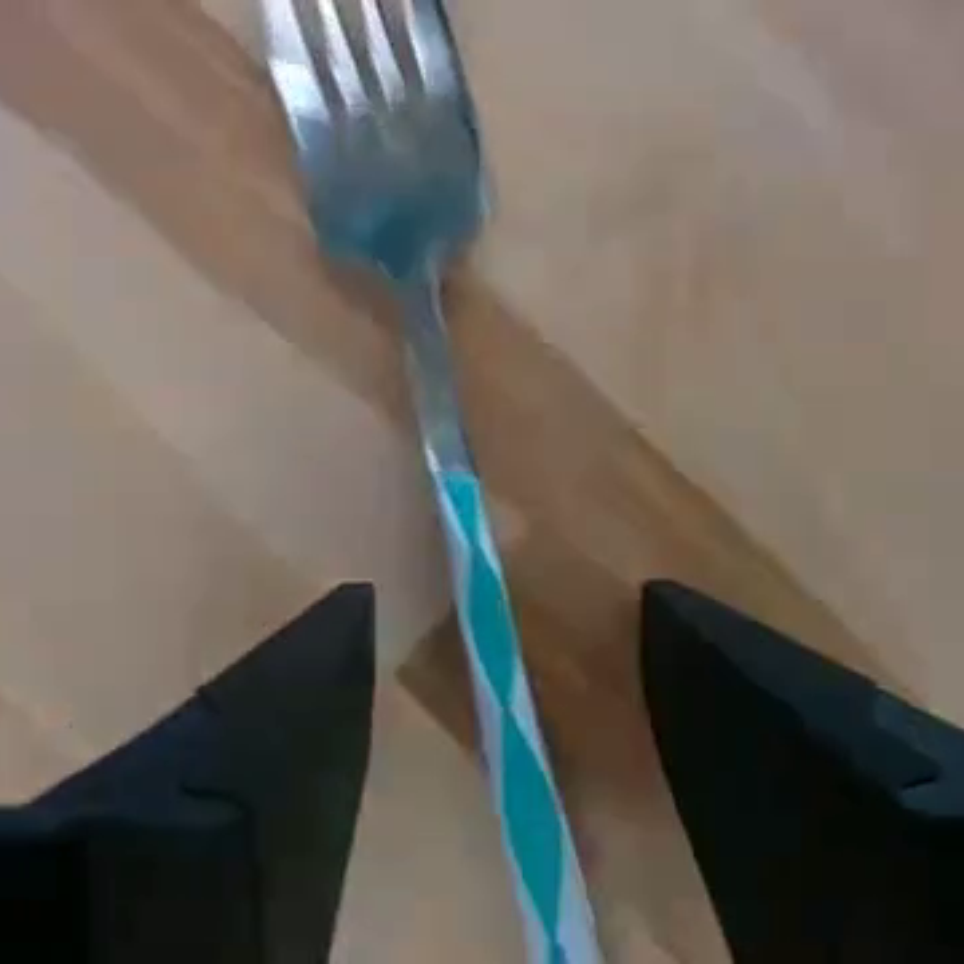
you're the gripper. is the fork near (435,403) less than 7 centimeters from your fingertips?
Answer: yes
